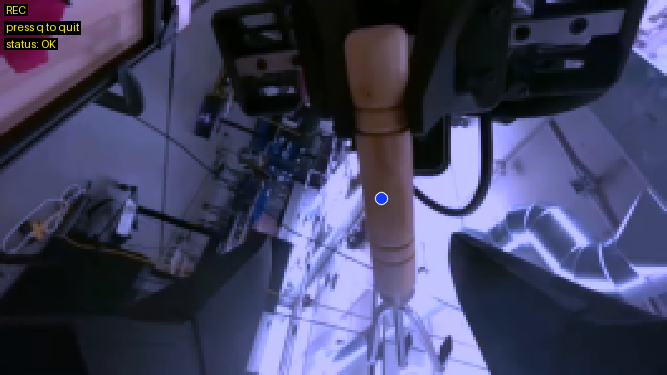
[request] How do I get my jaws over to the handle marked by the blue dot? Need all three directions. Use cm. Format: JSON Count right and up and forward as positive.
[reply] {"right_cm": 0.5, "up_cm": 1.6, "forward_cm": 0.4}
